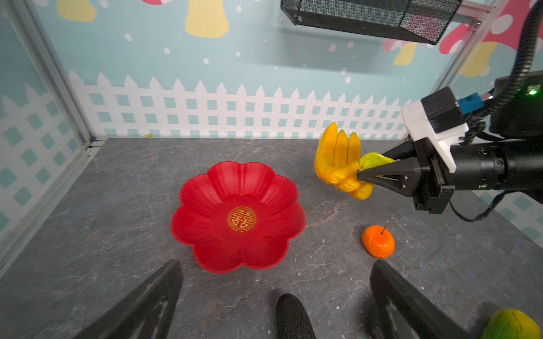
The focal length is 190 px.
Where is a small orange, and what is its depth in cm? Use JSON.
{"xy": [377, 239], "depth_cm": 37.9}
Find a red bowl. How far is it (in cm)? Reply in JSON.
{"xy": [238, 218], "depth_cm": 40.9}
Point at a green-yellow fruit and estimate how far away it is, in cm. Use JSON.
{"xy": [500, 325], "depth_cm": 29.8}
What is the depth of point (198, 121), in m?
0.622
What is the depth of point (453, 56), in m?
0.681
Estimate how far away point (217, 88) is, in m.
0.577
